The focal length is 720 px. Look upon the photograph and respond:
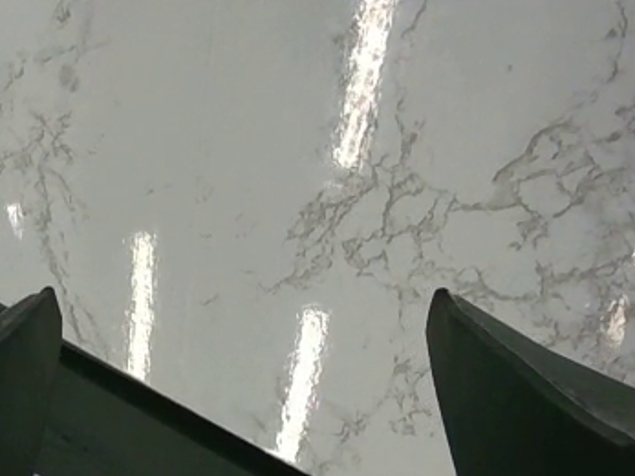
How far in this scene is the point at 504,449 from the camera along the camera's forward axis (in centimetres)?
11.0

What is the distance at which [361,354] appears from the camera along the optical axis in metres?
0.33

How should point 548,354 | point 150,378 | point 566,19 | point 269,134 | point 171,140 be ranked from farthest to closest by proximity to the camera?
1. point 150,378
2. point 171,140
3. point 269,134
4. point 566,19
5. point 548,354

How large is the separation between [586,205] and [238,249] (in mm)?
151

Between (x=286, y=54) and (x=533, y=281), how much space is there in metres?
0.13

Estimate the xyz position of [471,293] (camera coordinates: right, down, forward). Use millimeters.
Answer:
(60, 22, 289)

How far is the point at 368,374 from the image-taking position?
0.33 meters

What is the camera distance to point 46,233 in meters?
0.39

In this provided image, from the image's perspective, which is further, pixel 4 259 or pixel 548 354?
pixel 4 259

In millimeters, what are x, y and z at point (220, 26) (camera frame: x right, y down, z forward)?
(-40, -86, 287)

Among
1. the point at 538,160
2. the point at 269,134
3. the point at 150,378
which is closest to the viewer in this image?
the point at 538,160

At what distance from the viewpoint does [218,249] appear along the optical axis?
0.34 metres

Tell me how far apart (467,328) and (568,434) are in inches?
1.55

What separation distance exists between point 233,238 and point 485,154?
124 millimetres

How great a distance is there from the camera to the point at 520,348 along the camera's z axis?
0.11 m

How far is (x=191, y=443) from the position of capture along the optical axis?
0.40 meters

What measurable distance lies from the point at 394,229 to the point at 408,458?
4.55 inches

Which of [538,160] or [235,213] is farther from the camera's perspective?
[235,213]

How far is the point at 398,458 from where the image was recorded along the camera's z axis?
342 mm

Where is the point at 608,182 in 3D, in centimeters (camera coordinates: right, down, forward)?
(9.7, -1.9, 24.8)

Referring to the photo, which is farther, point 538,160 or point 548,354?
point 538,160

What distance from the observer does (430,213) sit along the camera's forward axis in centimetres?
28.1

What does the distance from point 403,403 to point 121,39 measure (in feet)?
0.68
